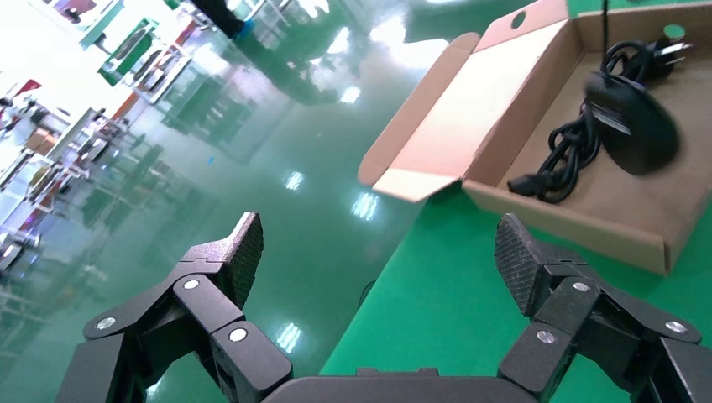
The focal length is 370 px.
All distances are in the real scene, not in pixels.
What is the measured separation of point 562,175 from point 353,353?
0.286m

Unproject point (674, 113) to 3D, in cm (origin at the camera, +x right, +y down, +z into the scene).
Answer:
(30.1, -8.7, 34.2)

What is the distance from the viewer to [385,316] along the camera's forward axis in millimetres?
401

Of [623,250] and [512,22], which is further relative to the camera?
[512,22]

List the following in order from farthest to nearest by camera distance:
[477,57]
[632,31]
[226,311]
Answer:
[477,57]
[632,31]
[226,311]

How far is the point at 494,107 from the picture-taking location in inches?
17.58

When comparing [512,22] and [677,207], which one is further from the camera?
[512,22]

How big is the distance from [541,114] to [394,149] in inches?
7.95

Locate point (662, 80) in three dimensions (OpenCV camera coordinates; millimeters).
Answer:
(309, -127, 367)

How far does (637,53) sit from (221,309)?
0.452 meters

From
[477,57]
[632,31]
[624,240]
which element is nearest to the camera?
[624,240]

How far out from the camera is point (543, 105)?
437 millimetres

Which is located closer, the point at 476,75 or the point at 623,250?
the point at 623,250

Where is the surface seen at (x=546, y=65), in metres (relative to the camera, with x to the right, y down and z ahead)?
(0.224, -0.166, 0.429)

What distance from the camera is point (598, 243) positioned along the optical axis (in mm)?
306

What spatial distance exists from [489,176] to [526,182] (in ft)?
0.199

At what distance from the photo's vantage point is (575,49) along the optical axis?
0.443m

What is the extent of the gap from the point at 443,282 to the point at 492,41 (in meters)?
0.378

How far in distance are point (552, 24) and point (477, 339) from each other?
1.280ft

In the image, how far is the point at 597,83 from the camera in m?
0.291

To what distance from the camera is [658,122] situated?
0.262 m

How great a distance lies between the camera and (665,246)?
0.266 meters

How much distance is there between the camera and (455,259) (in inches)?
15.40
